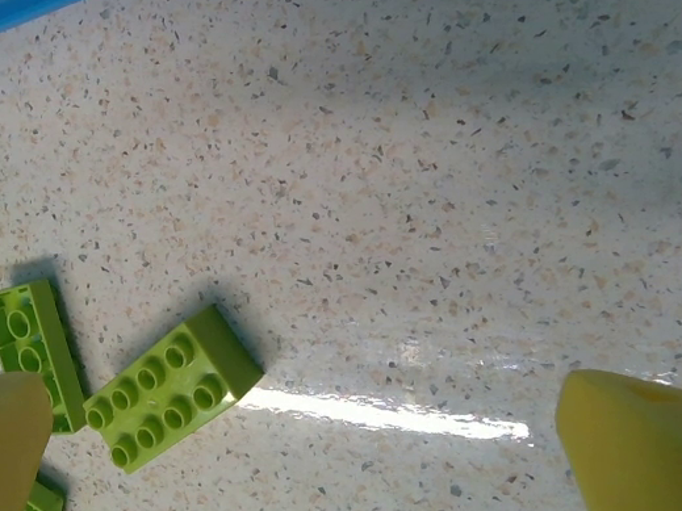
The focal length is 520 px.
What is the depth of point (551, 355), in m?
0.14
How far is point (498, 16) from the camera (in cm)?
13.7
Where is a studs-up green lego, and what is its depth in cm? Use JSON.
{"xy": [196, 371], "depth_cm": 17.1}
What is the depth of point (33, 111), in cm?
20.7
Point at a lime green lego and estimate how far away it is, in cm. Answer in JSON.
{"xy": [26, 331], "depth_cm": 21.6}
